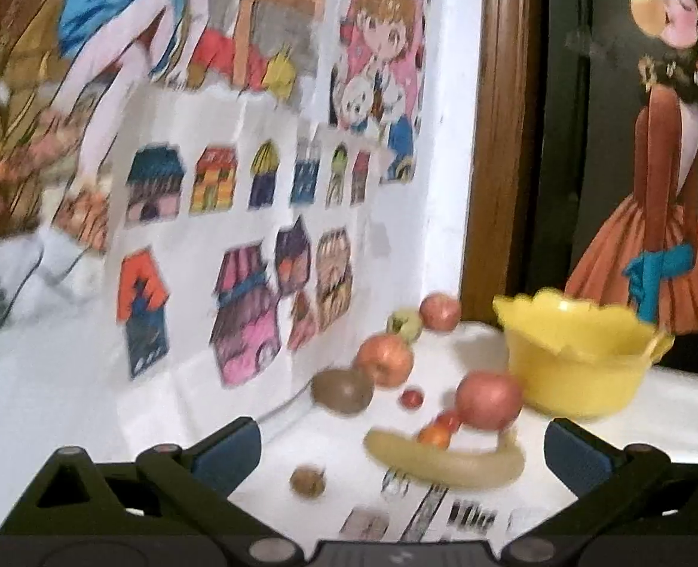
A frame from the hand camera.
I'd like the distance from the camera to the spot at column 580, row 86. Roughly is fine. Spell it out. Seven hundred ninety-six millimetres
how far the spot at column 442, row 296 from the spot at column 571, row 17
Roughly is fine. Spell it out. Six hundred ninety-four millimetres
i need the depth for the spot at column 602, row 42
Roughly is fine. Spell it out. Seven hundred sixty-seven millimetres
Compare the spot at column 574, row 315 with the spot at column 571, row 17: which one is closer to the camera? The spot at column 574, row 315
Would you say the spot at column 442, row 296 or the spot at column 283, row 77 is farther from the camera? The spot at column 442, row 296
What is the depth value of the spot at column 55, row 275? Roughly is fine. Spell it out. Two hundred seven millimetres
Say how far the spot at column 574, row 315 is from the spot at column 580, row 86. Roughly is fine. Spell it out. Five hundred sixty-four millimetres
